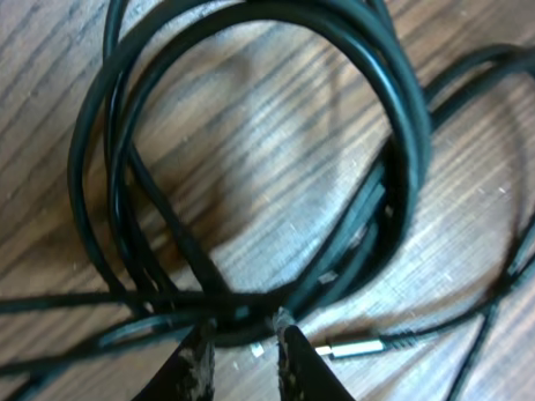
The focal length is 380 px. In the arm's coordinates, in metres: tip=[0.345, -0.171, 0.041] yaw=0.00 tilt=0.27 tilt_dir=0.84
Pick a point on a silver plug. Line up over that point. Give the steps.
Silver plug: pixel (351, 346)
Going straight down, the gripper lands at: (227, 268)
Error right in the image: about 0.053 m
Error up in the image: about -0.040 m
Image right, in the arm's axes = (cos(yaw), sin(yaw)) = (cos(0.00), sin(0.00)) = (1.000, 0.000)
Image up, in the arm's axes = (-sin(yaw), cos(yaw)) = (0.000, 1.000)
Move = error right * image right + error up * image up = 0.053 * (1.000, 0.000) + (-0.040) * (0.000, 1.000) = (0.053, -0.040) m
New position = tip + move = (0.345, -0.171) + (0.053, -0.040) = (0.398, -0.211) m
Distance to move = sqrt(0.053^2 + (-0.040)^2) = 0.066 m
Lined up before moving (within 0.02 m)? 0.066 >= 0.02, so no
